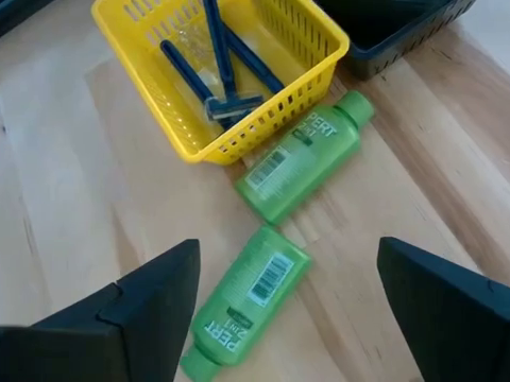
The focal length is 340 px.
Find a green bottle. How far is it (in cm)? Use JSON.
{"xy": [321, 142], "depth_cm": 20.9}
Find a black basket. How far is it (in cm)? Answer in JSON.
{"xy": [418, 21], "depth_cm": 18.6}
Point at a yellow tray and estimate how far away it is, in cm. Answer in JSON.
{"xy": [292, 35], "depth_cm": 23.5}
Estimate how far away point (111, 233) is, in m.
0.255
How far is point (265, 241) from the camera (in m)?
0.203
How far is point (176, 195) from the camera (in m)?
0.250
